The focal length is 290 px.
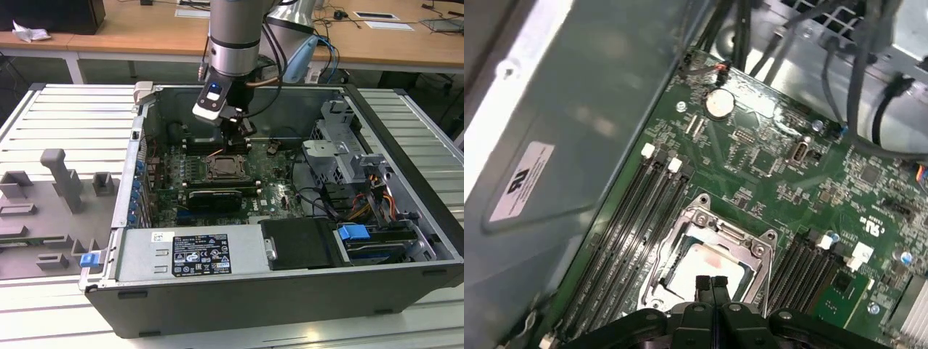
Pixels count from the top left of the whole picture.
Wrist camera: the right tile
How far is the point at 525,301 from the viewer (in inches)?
6.89

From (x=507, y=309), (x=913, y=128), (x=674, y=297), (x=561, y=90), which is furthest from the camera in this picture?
(x=913, y=128)

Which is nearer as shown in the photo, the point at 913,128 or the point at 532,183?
the point at 532,183

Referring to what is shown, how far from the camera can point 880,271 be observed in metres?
0.211

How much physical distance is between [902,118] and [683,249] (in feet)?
0.653

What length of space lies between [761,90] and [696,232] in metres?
0.113

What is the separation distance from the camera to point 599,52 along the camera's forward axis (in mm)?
105

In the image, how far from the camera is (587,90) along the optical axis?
0.111m

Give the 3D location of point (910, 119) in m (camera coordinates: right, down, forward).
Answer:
(0.171, -0.046, 0.225)

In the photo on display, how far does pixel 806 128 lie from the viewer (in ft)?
0.692

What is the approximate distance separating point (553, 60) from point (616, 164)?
0.122m

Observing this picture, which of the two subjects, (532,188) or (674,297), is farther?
(674,297)

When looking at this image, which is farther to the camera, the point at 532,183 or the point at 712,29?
the point at 712,29

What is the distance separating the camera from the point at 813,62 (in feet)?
0.737

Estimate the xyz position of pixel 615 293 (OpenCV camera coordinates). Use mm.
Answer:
(-57, 84, 208)

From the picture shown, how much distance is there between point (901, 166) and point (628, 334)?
0.718ft

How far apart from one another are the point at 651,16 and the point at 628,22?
0.022m

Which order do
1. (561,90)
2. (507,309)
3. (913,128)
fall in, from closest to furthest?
(561,90), (507,309), (913,128)

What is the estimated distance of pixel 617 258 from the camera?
0.681ft

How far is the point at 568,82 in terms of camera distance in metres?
0.096

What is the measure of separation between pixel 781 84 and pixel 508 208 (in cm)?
20.1

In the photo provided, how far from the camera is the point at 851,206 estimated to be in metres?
0.211

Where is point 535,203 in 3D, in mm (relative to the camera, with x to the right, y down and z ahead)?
(-65, 10, 116)
